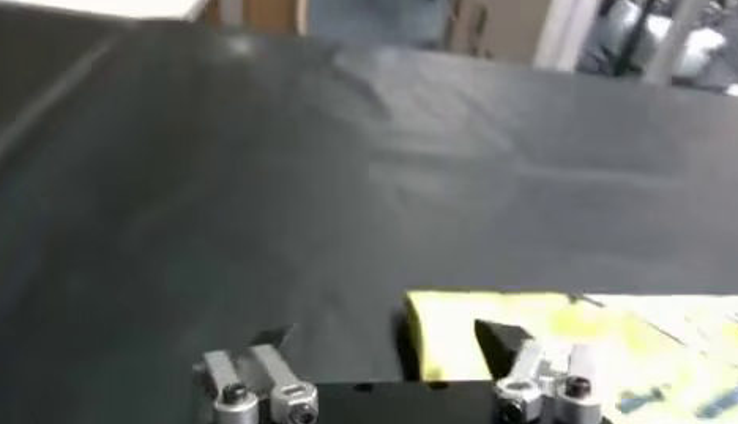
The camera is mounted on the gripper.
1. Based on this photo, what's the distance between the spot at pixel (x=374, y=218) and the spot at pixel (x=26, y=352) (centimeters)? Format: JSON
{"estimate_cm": 19.0}
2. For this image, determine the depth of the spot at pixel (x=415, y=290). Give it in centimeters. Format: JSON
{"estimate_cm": 28.7}
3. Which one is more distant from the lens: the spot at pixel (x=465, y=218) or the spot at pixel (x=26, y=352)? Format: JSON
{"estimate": "spot at pixel (x=465, y=218)"}
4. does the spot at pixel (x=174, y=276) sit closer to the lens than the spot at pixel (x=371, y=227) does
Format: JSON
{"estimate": true}
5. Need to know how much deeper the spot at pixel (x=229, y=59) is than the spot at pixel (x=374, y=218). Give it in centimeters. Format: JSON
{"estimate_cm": 9.4}
